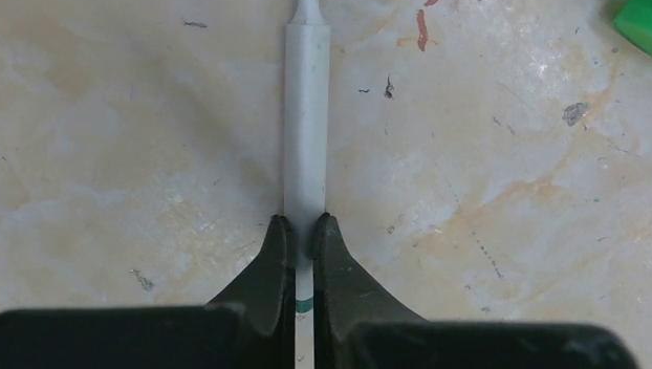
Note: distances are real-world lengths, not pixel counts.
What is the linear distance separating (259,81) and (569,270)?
0.123 meters

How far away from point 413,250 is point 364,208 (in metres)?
0.023

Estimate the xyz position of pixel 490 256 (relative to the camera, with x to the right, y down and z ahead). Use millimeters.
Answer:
(56, 24, 158)

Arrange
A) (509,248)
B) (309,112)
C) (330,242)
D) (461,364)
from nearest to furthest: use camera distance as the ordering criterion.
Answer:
(461,364)
(330,242)
(309,112)
(509,248)

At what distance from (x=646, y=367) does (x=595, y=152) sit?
0.293 ft

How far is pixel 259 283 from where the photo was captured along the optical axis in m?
0.089

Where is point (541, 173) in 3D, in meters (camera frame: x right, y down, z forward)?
(0.069, -0.004, 0.148)

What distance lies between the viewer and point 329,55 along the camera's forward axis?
135 millimetres

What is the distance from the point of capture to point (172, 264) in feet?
0.523

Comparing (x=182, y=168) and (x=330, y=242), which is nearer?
(x=330, y=242)

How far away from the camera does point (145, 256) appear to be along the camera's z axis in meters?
0.158

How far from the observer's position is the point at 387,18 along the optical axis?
0.132 meters

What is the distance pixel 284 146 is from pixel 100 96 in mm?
61

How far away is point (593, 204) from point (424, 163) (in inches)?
2.29

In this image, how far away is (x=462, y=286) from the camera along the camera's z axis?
16.2 cm

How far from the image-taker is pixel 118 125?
5.61 inches

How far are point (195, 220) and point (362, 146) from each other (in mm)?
62

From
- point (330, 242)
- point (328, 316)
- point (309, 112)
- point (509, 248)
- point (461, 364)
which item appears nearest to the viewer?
point (461, 364)

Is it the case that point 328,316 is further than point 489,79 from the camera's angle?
No

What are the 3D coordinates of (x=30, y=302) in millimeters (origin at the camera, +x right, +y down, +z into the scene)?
(-111, 44, 165)

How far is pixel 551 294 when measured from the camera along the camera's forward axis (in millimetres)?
163

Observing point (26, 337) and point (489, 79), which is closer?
point (26, 337)

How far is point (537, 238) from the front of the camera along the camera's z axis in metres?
0.155
